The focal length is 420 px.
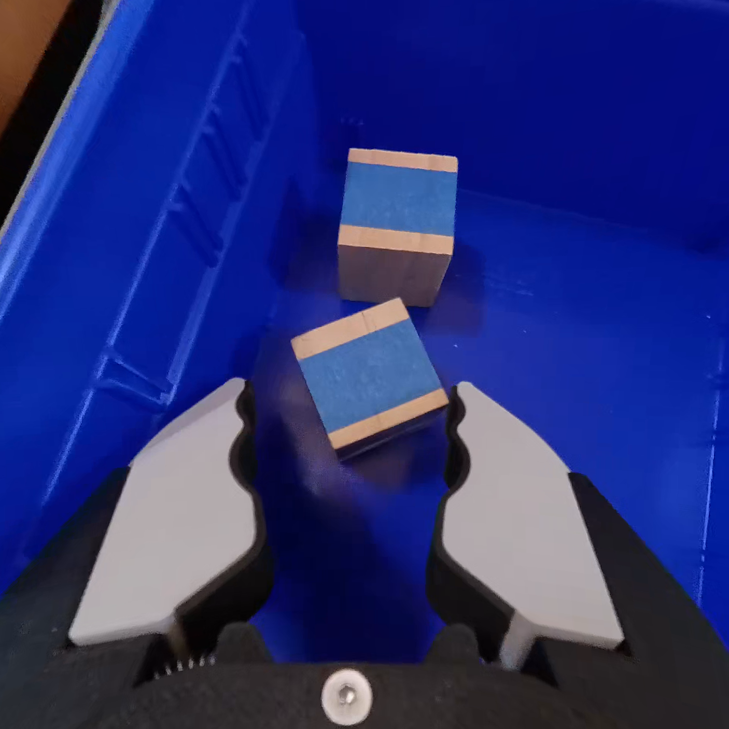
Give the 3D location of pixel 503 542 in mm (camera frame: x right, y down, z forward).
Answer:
(25, 32, 71)

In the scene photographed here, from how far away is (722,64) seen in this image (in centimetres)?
13.9

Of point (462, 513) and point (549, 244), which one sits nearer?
point (462, 513)

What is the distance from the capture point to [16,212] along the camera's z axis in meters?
0.075

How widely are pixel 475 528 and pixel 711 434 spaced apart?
5.84 inches

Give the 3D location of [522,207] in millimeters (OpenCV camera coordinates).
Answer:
(70, -68, 197)

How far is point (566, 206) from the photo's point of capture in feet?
0.637

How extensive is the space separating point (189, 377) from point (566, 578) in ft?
0.358

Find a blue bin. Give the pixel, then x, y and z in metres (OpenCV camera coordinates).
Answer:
(557, 400), at (0.077, 0.016, 0.170)

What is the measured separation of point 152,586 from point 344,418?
0.073 meters

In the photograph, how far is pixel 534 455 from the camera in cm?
9.4

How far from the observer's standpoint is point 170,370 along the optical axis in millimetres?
118

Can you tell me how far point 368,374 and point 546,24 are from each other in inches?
4.66

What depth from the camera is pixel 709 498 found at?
6.22 inches

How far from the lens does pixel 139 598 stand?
0.060 meters

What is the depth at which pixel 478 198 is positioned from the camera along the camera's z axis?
0.199m

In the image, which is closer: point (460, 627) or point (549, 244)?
point (460, 627)
